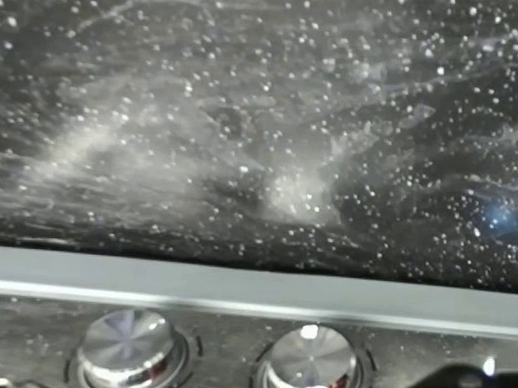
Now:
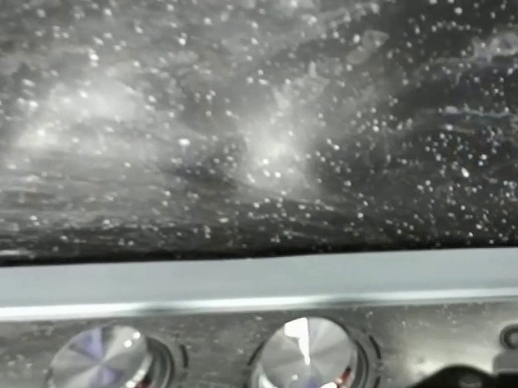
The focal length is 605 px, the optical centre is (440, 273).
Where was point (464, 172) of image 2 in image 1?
[476, 231]
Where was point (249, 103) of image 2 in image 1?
[308, 146]
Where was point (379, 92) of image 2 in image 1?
[418, 154]
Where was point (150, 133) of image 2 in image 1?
[217, 157]
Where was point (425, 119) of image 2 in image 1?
[452, 182]
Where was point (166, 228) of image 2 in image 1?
[205, 240]
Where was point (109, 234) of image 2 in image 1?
[153, 238]
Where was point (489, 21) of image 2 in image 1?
out of view
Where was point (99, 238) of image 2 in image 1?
[143, 240]
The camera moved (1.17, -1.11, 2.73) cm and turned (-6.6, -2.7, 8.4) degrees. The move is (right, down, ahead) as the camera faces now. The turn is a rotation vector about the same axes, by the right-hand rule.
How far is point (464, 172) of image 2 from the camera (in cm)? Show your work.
In image 1: (476, 231)
Lens distortion: small
With the camera's turn undone = (476, 231) rotated by (6.6, 2.7, -8.4) degrees = (494, 153)
Disparity in x = 494 − 464 = 30 px
Pixels from centre = 494 − 440 = 54 px
Depth = (focal length × move right − pixels from centre × move ahead) ÷ disparity = (605 × 1.17 − 54 × 2.73) ÷ 30 = (707.85 − 147.42) ÷ 30 = 560.43 ÷ 30 = 18.7 cm
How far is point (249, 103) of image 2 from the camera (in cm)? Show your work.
In image 1: (308, 146)
Lens distortion: small
With the camera's turn undone = (308, 146) rotated by (6.6, 2.7, -8.4) degrees = (312, 92)
Disparity in x = 312 − 249 = 63 px
Pixels from centre = 312 − 440 = -128 px
Depth = (focal length × move right − pixels from centre × move ahead) ÷ disparity = (605 × 1.17 − (-128) × 2.73) ÷ 63 = (707.85 − (-349.44)) ÷ 63 = 1057.29 ÷ 63 = 16.8 cm
